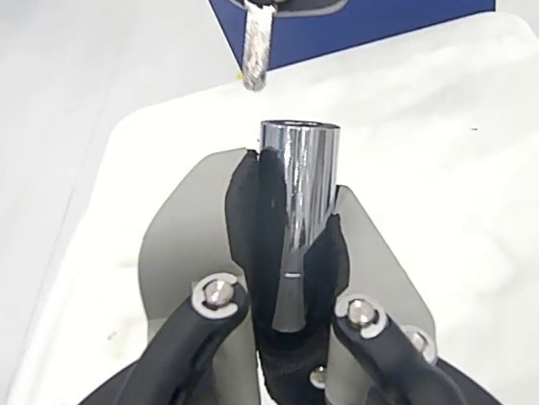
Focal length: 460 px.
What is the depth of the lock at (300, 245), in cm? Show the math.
Actual size ≈ 5.0 cm
Edges: (300, 121), (300, 329)
Size in pixels = 329 - 121 = 208 px
Distance from the camera = focal length · actual size / size in pixels = 460 · 5.0 / 208 = 11.1 cm
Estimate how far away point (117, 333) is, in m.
0.428
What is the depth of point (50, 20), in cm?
271.1
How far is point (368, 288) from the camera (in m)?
0.096
